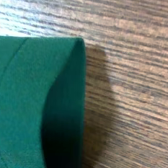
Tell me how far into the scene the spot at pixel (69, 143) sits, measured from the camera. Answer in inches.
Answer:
4.0
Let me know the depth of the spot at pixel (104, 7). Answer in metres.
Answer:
0.106
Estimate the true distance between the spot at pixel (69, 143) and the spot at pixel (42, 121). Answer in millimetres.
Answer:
16
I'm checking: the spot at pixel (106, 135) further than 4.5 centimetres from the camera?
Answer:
Yes
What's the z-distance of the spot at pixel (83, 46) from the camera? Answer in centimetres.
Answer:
10.5
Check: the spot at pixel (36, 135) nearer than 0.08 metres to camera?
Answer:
No
